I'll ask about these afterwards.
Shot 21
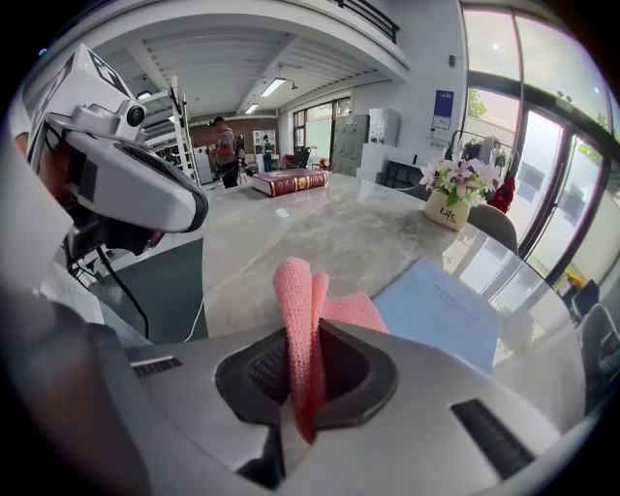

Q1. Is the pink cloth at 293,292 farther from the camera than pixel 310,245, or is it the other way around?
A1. Pixel 310,245.

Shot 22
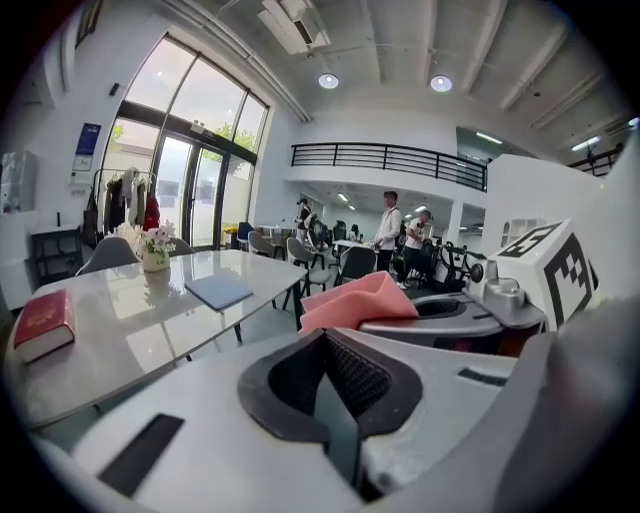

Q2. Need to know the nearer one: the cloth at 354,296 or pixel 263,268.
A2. The cloth at 354,296.

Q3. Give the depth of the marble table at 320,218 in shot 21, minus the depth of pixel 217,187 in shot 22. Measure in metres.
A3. -2.75m.

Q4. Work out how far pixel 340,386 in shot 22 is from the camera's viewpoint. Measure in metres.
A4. Approximately 0.08m.

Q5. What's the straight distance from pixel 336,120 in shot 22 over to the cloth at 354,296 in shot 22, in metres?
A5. Approximately 5.74m.

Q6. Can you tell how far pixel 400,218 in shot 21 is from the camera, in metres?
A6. Approximately 0.32m.

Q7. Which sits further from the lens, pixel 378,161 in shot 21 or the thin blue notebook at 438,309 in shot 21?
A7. Pixel 378,161 in shot 21.

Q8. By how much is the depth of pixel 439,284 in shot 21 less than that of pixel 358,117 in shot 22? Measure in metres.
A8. 3.44m.

